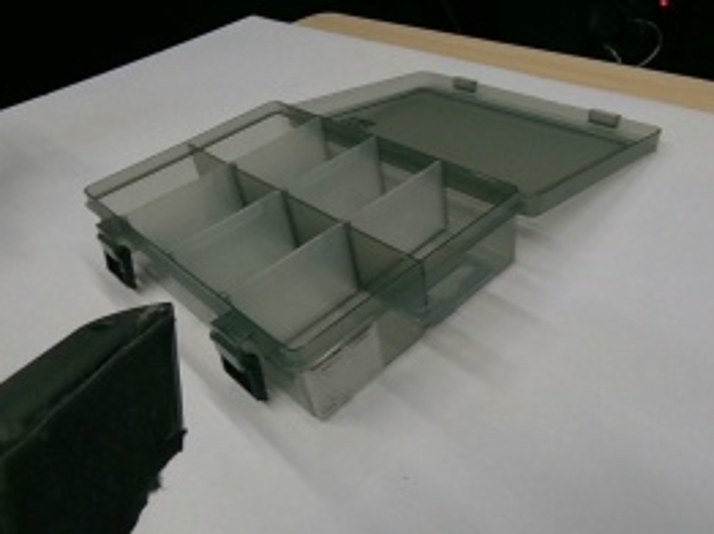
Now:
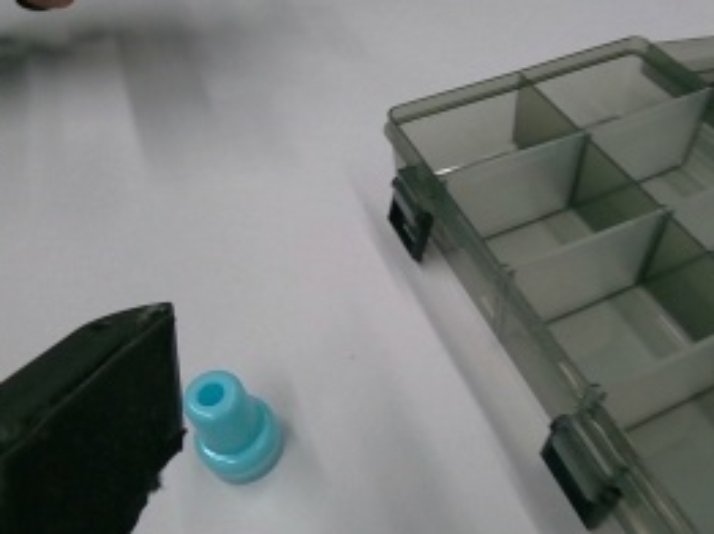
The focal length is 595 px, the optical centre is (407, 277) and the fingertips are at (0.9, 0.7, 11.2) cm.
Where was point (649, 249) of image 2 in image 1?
[290, 222]
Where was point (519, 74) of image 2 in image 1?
[187, 144]
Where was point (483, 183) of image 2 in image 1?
[164, 215]
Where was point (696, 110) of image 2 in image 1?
[316, 134]
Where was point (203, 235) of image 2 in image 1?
out of view
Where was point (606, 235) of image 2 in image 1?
[241, 214]
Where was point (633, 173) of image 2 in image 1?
[271, 180]
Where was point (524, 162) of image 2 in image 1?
[192, 194]
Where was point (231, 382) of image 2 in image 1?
out of view
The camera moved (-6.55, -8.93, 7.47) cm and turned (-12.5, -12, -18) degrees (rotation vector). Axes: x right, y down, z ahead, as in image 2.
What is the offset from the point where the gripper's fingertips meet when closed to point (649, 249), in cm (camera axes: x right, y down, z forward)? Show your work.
In image 1: (290, 222)
Lens distortion: small
Corrected for the turn = (290, 222) rotated by (12.5, 12, 18) degrees = (456, 74)
Parallax in x = 456 - 649 = -193 px
Pixels from centre = 456 - 407 = 49 px
Depth = (focal length × move right - pixels from centre × move ahead) / parallax = (595 × (-6.55) - 49 × 7.47) / (-193) = (-3897.25 - 366.03) / (-193) = -4263.28 / (-193) = 22.1 cm
Right of the camera = (x - centre x) × depth / focal length = (649 - 407) × 22.1 / 595 = 9.0 cm
Down from the camera = (y - centre y) × depth / focal length = (249 - 277) × 22.1 / 595 = -1.0 cm
Offset = (right, down, depth) - fingertips = (9.0, -1.0, 22.1) - (0.9, 0.7, 11.2) = (8.1, -1.7, 10.9) cm
Between the fingers? no
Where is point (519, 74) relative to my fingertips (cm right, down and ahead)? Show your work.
In image 1: (187, 144)
Lens distortion: small
Corrected for the turn = (187, 144) rotated by (12.5, 12, 18) degrees = (380, -36)
Parallax in x = 380 - 519 = -139 px
Pixels from centre = 380 - 407 = -27 px
Depth = (focal length × move right - pixels from centre × move ahead) / parallax = (595 × (-6.55) - (-27) × 7.47) / (-139) = (-3897.25 - (-201.69)) / (-139) = -3695.56 / (-139) = 26.6 cm
Right of the camera = (x - centre x) × depth / focal length = (519 - 407) × 26.6 / 595 = 5.0 cm
Down from the camera = (y - centre y) × depth / focal length = (74 - 277) × 26.6 / 595 = -9.1 cm
Offset = (right, down, depth) - fingertips = (5.0, -9.1, 26.6) - (0.9, 0.7, 11.2) = (4.1, -9.8, 15.4) cm
Between the fingers? no
